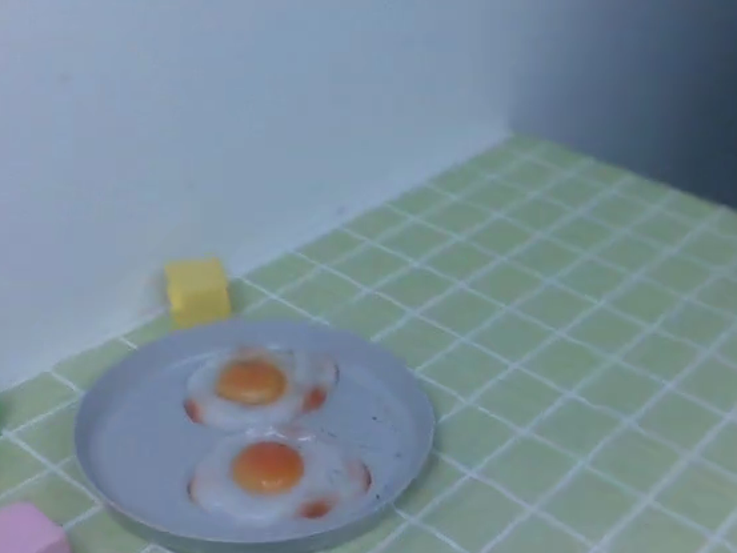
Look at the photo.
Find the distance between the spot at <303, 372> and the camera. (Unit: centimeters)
Around 72.6 cm.
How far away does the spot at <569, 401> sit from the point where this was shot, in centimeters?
It's about 73.7 cm away.
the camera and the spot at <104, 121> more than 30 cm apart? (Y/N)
Y.
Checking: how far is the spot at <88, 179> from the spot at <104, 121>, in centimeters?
Roughly 3.4 cm in a straight line.
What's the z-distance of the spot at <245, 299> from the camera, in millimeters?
The spot at <245, 299> sits about 820 mm away.
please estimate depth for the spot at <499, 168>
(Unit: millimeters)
Around 1041 mm.
